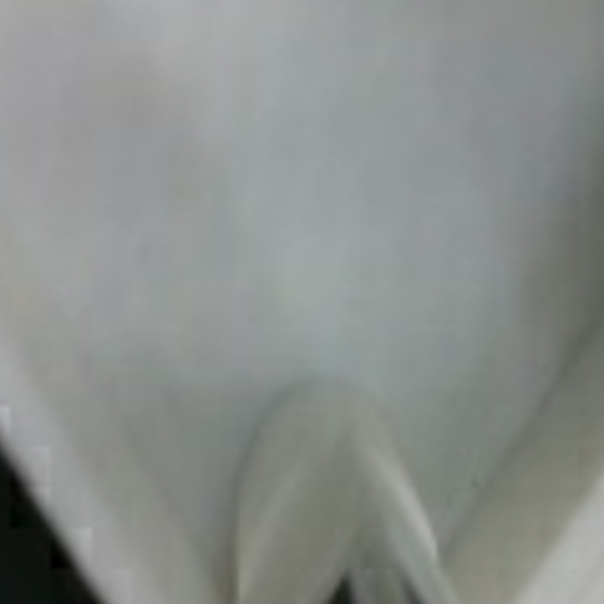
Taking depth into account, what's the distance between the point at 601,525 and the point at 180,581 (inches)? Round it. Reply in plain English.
As the crow flies, the point at 601,525 to the point at 180,581 is 3 inches.
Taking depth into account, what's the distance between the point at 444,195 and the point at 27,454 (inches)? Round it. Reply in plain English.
As the crow flies, the point at 444,195 to the point at 27,454 is 3 inches.
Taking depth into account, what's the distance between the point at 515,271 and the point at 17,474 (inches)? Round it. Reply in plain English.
As the crow flies, the point at 515,271 to the point at 17,474 is 4 inches.
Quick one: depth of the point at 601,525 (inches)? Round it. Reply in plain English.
The range from the camera to the point at 601,525 is 5 inches.
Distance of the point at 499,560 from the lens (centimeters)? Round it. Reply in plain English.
Measured from the camera, the point at 499,560 is 14 centimeters away.
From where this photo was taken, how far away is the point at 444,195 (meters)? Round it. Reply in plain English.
From the viewpoint of this photo, the point at 444,195 is 0.15 meters away.
